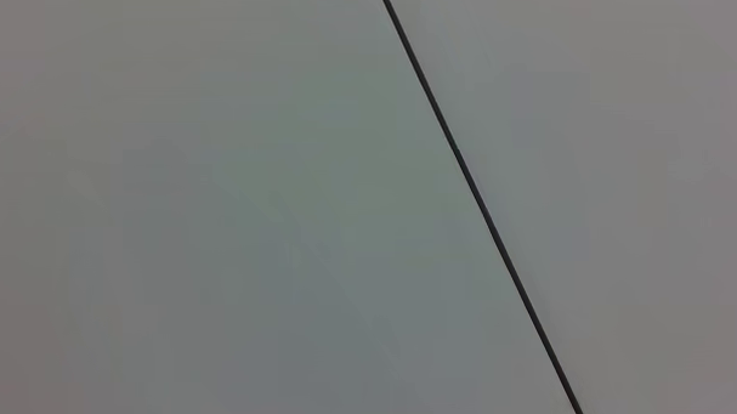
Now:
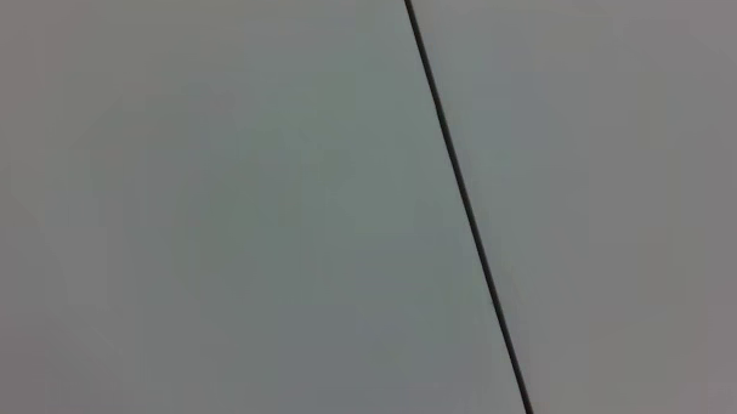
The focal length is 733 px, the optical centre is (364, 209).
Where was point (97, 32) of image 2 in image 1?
[181, 201]
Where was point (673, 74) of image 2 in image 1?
[712, 167]
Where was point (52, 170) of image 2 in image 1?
[154, 328]
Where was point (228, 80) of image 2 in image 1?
[298, 227]
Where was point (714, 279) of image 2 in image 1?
out of view
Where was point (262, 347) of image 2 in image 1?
out of view
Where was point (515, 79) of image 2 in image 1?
[560, 191]
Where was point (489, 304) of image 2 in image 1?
[569, 407]
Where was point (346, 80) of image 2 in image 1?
[403, 212]
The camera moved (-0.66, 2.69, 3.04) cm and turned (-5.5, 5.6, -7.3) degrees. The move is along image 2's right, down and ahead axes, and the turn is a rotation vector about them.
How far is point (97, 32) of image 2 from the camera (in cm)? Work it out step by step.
In image 1: (181, 201)
Lens distortion: small
Corrected for the turn = (181, 201) rotated by (5.5, -5.6, 7.3) degrees = (108, 100)
Shift in y = 100 - 32 = 68 px
Pixels from centre = 100 - 209 = -109 px
Depth = (focal length * move down - pixels from centre * move ahead) / shift = (733 * 2.69 - (-109) * 3.04) / 68 = (1971.77 - (-331.36)) / 68 = 2303.13 / 68 = 33.9 cm
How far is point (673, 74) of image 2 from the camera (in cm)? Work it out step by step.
In image 1: (712, 167)
Lens distortion: small
Corrected for the turn = (712, 167) rotated by (5.5, -5.6, 7.3) degrees = (637, 138)
Shift in y = 138 - 74 = 64 px
Pixels from centre = 138 - 209 = -71 px
Depth = (focal length * move down - pixels from centre * move ahead) / shift = (733 * 2.69 - (-71) * 3.04) / 64 = (1971.77 - (-215.84)) / 64 = 2187.61 / 64 = 34.2 cm
